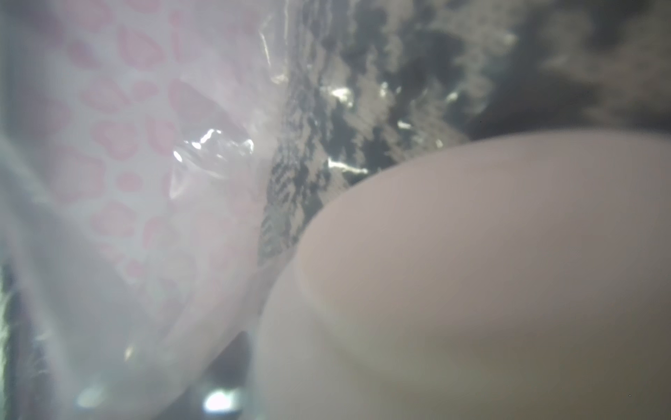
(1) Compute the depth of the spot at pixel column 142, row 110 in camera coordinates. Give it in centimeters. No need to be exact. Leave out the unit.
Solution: 40
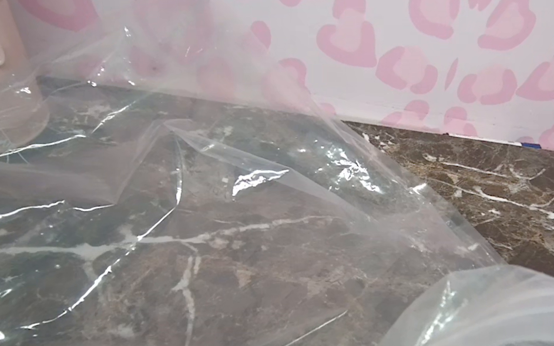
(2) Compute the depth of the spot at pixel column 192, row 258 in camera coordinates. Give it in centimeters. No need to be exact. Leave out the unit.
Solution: 31
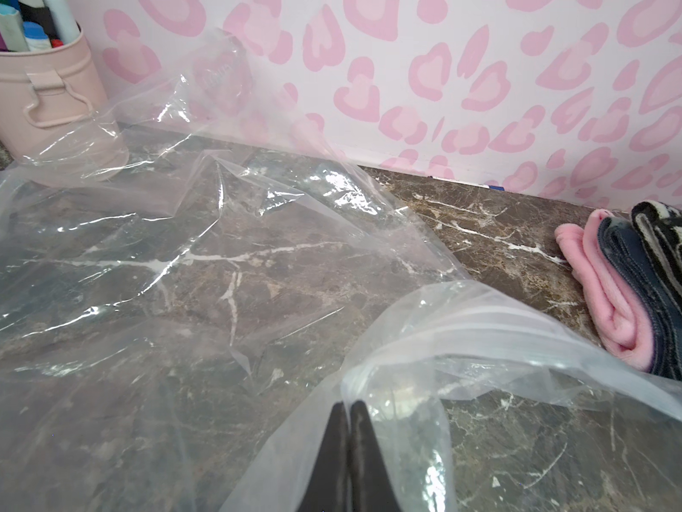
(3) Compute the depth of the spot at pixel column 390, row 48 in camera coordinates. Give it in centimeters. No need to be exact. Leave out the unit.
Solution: 35
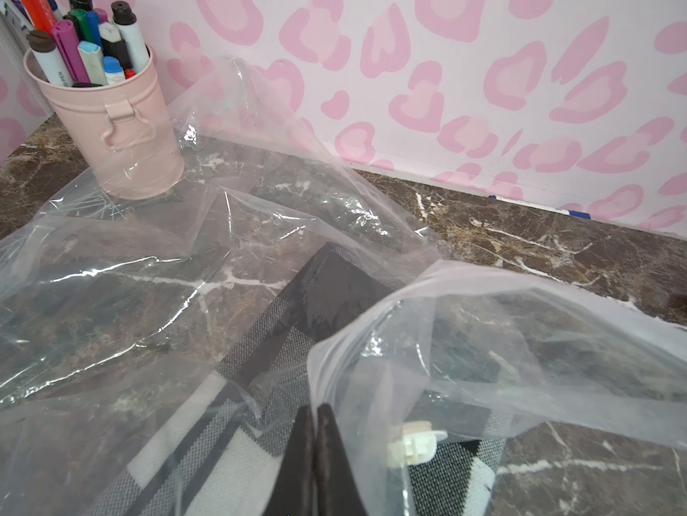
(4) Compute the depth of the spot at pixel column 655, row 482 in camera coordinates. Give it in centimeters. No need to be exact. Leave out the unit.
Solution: 27
